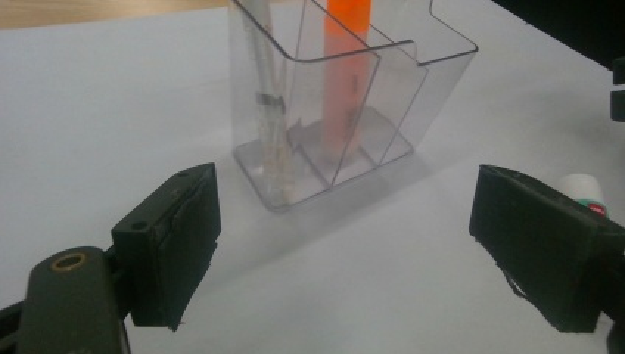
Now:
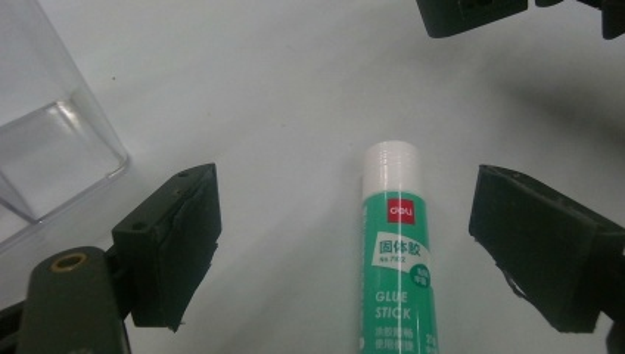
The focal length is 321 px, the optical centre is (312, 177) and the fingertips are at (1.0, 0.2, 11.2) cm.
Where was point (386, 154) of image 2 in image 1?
[582, 181]
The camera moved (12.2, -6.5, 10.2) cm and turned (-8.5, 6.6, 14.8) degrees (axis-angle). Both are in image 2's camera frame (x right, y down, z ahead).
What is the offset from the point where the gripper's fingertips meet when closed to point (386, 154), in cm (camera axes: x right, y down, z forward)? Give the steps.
Match in image 1: (582, 181)
Lens distortion: small
Corrected for the turn = (582, 181) rotated by (8.5, -6.6, -14.8) degrees = (517, 74)
Parallax in x = 517 - 386 = 131 px
Pixels from centre = 517 - 312 = 205 px
Depth = (focal length * move right - pixels from centre * move ahead) / parallax = (321 * 12.2 - 205 * 10.2) / 131 = (3916.2 - 2091) / 131 = 1825.2 / 131 = 13.9 cm
Right of the camera = (x - centre x) * depth / focal length = (386 - 312) * 13.9 / 321 = 3.2 cm
Down from the camera = (y - centre y) * depth / focal length = (154 - 177) * 13.9 / 321 = -1.0 cm
Offset = (right, down, depth) - fingertips = (3.2, -1.0, 13.9) - (1.0, 0.2, 11.2) = (2.2, -1.2, 2.7) cm
Would closing now pinch that exact spot? no
